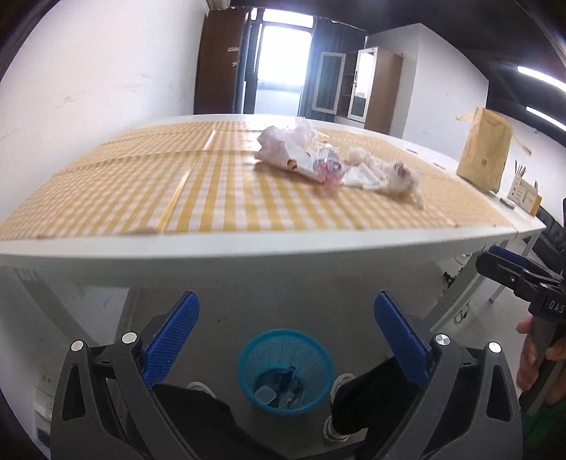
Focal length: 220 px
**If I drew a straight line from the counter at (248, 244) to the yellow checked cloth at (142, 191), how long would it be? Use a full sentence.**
A string stretched from the counter at (248, 244) to the yellow checked cloth at (142, 191) would measure 17.2 centimetres.

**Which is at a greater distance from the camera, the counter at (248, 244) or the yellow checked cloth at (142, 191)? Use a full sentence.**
Between the counter at (248, 244) and the yellow checked cloth at (142, 191), the object deeper in the scene is the yellow checked cloth.

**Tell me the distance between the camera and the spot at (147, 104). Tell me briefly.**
The depth of the spot at (147, 104) is 87.1 centimetres.

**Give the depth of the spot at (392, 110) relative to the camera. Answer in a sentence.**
The distance from the camera to the spot at (392, 110) comes out to 220.3 centimetres.

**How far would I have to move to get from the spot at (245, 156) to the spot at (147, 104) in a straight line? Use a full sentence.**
A string stretched from the spot at (245, 156) to the spot at (147, 104) would measure 103.6 centimetres.

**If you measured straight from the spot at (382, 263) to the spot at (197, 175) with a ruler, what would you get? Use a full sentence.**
Measured point to point, the spot at (382, 263) and the spot at (197, 175) are 26.0 centimetres apart.

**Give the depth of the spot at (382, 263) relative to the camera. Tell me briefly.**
The spot at (382, 263) is at a depth of 21.0 centimetres.

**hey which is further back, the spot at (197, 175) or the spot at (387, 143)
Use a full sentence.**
Of the spot at (197, 175) and the spot at (387, 143), the more remote from the camera is the spot at (387, 143).

